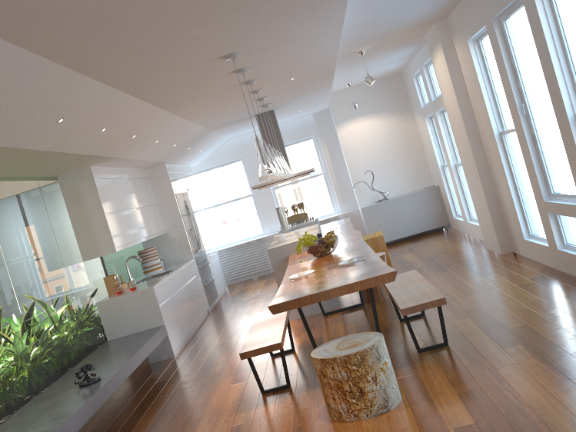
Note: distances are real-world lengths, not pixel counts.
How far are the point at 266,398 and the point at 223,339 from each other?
268 cm

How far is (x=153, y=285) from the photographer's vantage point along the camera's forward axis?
7.46 meters

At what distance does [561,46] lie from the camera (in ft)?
16.6

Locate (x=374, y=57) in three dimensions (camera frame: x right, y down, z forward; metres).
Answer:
(1.11, -2.05, 8.89)

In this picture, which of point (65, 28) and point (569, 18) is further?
point (569, 18)

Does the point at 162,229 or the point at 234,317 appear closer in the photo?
the point at 234,317

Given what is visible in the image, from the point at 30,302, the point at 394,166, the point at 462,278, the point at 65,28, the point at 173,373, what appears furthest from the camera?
the point at 394,166

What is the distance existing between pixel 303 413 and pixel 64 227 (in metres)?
3.86

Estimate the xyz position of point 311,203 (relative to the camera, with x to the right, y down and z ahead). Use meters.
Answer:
(0.43, -0.23, 12.44)

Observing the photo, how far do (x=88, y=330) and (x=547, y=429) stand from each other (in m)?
4.98

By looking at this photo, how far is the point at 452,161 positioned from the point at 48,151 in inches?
241

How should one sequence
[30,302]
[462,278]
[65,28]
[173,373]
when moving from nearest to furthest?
[65,28], [30,302], [173,373], [462,278]

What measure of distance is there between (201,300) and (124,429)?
14.4 feet

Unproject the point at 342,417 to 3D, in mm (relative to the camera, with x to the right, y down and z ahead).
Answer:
(323, 1196, 4078)

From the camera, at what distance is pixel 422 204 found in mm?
11303

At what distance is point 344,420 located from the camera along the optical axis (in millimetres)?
4076

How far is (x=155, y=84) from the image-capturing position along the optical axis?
5403mm

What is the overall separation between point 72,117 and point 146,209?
414 centimetres

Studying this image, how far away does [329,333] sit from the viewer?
6.42 m

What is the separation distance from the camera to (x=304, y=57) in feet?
20.6

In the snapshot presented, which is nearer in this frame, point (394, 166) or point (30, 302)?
point (30, 302)

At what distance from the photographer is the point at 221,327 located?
27.4 ft

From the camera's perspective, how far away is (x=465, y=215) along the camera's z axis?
32.3ft
